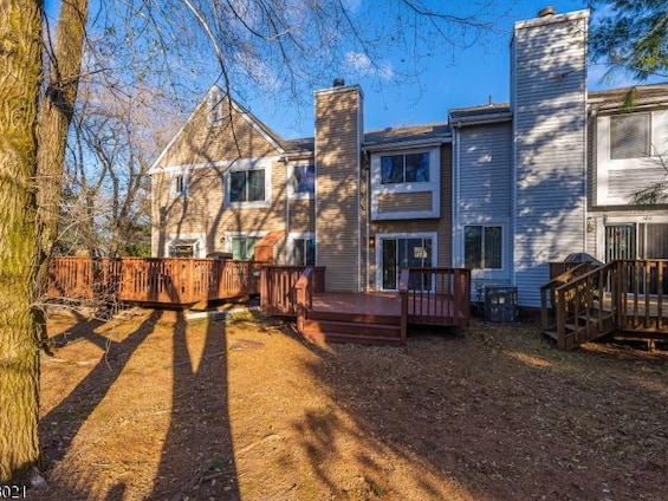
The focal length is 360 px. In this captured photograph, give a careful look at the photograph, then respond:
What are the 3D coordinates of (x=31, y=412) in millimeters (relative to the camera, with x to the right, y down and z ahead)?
(-2474, 1330, 3042)

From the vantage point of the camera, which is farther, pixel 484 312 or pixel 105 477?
pixel 484 312

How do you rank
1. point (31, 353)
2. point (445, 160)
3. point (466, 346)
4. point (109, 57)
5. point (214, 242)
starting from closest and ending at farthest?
1. point (31, 353)
2. point (109, 57)
3. point (466, 346)
4. point (445, 160)
5. point (214, 242)

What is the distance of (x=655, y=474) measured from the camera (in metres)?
3.03

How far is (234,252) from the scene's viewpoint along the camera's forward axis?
14205mm

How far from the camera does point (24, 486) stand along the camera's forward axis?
9.60 feet

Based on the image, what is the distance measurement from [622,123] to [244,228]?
12.2m

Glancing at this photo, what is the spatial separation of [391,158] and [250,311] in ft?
21.5

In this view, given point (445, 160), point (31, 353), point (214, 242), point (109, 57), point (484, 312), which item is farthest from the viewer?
point (214, 242)

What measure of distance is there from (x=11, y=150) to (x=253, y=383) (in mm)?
3719

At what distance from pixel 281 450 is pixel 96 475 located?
5.12 feet

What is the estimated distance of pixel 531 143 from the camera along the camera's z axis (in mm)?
9882

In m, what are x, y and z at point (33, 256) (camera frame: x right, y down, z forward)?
(-2.52, 0.05, 3.12)

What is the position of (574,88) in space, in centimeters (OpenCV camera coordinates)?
(635, -430, 949)

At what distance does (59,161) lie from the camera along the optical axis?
589 cm

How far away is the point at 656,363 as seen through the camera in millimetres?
5877

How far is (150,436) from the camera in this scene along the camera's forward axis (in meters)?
3.77

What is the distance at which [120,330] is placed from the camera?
331 inches

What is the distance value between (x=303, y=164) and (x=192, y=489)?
1149 cm

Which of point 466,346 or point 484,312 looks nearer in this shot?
point 466,346

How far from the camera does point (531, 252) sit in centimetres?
991

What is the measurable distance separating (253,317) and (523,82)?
31.6 ft

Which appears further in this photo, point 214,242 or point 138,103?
point 214,242
